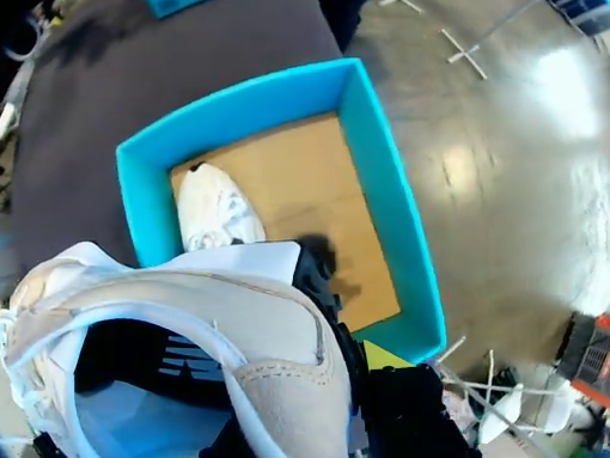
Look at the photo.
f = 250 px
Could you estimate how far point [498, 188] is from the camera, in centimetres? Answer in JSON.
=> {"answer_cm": 123.2}
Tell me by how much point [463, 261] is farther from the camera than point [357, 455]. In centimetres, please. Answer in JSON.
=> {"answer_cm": 39.0}
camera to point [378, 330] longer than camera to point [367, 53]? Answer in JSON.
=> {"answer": false}
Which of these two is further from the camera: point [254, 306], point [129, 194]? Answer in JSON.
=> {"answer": "point [129, 194]"}
